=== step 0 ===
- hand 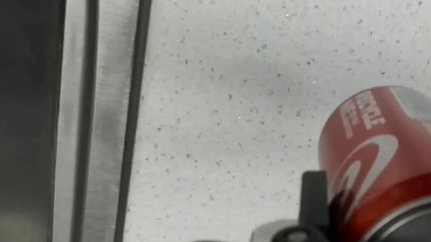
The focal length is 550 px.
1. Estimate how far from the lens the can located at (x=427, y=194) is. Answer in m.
I'd estimate 0.125 meters.
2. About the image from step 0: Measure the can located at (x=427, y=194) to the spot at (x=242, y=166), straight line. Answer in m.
It comes to 0.274 meters.
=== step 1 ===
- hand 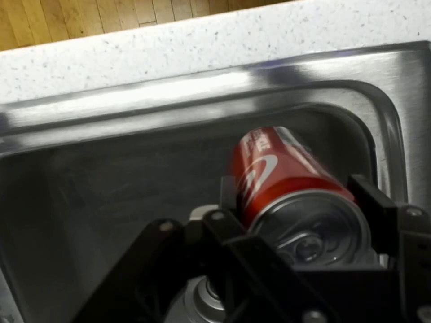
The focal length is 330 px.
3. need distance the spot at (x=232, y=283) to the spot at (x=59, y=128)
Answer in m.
Just about 0.202 meters.
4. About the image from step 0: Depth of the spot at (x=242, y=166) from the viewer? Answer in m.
Its depth is about 0.396 meters.
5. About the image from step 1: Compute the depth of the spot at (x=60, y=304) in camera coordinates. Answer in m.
Around 0.414 meters.
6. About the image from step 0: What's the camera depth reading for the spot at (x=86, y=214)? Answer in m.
The depth is 0.405 meters.
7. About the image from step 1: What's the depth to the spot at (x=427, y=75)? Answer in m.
About 0.229 meters from the camera.
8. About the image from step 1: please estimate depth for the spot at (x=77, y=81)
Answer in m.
Close to 0.245 meters.
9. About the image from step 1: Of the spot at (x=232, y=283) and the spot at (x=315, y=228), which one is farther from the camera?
That's the spot at (x=315, y=228).
